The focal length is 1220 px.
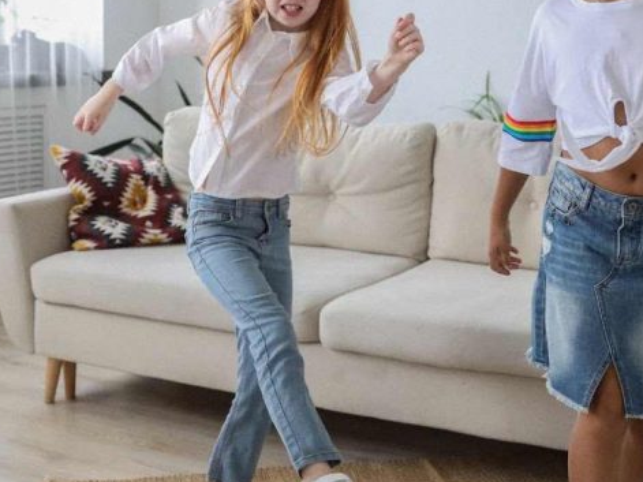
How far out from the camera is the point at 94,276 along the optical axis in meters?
3.14

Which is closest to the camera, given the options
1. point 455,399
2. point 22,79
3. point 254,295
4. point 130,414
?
point 254,295

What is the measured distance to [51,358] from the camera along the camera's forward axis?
3303 mm

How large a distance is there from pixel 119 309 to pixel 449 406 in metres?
0.91

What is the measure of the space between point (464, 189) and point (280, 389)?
1.28 meters

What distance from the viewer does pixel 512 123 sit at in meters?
2.06

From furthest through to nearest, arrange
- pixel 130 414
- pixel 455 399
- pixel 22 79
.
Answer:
pixel 22 79, pixel 130 414, pixel 455 399

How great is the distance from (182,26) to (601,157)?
854mm

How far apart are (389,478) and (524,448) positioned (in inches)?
16.0

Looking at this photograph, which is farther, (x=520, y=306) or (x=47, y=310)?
(x=47, y=310)

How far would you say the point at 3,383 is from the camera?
3.51 meters

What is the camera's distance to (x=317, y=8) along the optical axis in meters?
2.19

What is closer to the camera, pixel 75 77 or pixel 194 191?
pixel 194 191

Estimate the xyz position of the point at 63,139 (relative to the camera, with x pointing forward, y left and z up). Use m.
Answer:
(4.80, 1.02, 0.40)

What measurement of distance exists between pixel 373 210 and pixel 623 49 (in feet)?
5.15

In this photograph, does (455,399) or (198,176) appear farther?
(455,399)

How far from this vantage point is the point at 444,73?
4.57m

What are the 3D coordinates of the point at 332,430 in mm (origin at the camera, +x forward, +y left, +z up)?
(3154, -28, -486)

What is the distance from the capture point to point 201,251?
7.40ft

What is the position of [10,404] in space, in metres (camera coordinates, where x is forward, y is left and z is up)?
(3.30, 0.84, -0.44)

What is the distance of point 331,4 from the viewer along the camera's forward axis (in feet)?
7.23

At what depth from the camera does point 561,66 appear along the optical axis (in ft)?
6.33

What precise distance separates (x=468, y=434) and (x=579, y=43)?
1.35 meters
